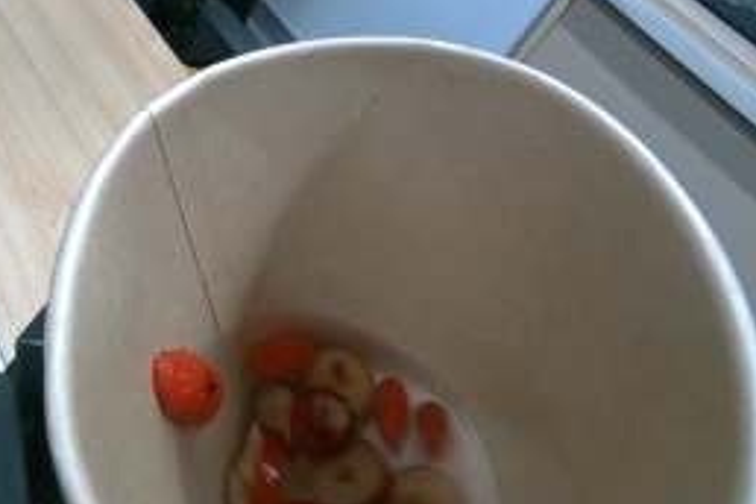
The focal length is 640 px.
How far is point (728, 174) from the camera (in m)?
1.158
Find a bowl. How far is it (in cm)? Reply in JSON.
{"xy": [376, 194], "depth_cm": 11.8}
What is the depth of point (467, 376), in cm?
13.4
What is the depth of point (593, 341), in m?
0.091
